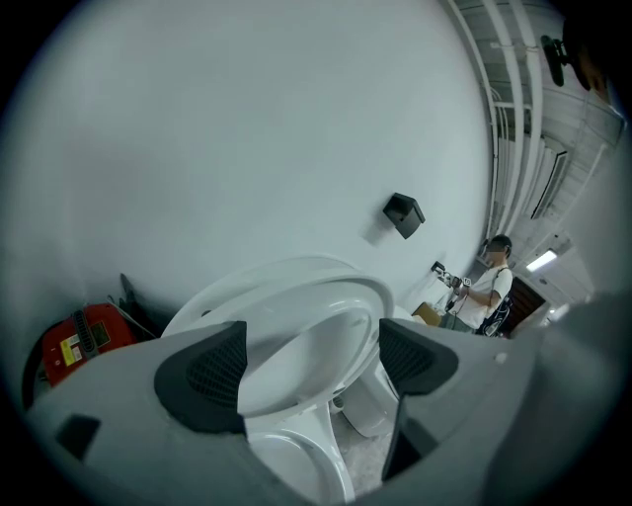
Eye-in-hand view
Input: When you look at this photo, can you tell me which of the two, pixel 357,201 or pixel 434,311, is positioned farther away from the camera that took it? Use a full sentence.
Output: Of the two, pixel 357,201 and pixel 434,311, the farther is pixel 434,311.
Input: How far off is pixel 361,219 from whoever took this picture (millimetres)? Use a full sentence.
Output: From where the picture was taken, pixel 361,219 is about 571 millimetres away.
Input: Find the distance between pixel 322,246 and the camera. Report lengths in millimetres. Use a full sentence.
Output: The distance from the camera to pixel 322,246 is 552 millimetres.
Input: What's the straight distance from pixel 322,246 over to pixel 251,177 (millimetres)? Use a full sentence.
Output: The estimated distance from pixel 251,177 to pixel 322,246 is 331 millimetres.
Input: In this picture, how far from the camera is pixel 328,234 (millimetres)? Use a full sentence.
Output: Pixel 328,234 is at a depth of 538 millimetres.
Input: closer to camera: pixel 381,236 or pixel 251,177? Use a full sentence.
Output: Between pixel 381,236 and pixel 251,177, the one that comes first in depth is pixel 251,177.
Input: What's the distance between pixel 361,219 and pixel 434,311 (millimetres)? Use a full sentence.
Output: The segment joining pixel 361,219 and pixel 434,311 has a length of 2332 millimetres.
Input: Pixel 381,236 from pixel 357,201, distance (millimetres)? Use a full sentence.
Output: Measured in 3D, the distance from pixel 381,236 to pixel 357,201 is 253 millimetres.
